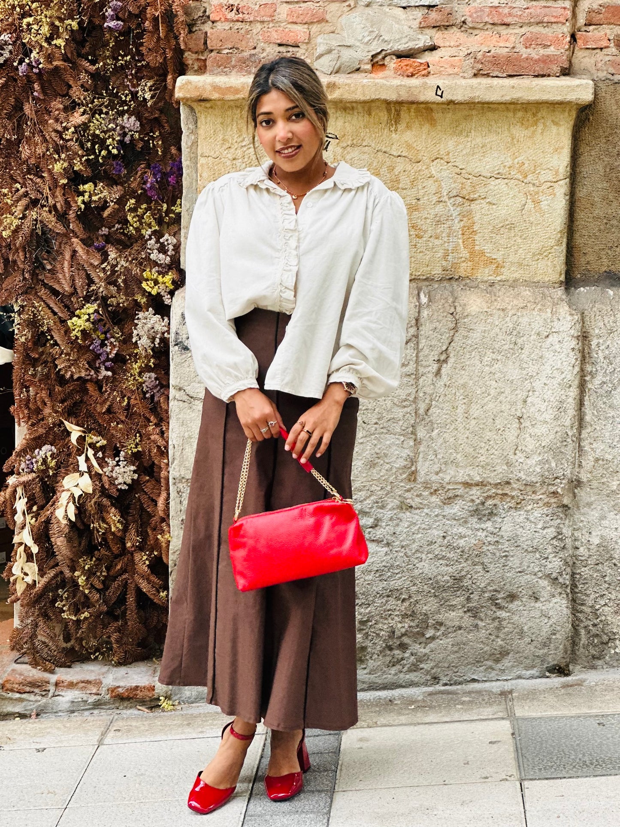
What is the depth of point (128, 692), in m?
3.46
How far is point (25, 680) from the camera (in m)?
3.52
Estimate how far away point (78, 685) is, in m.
3.53
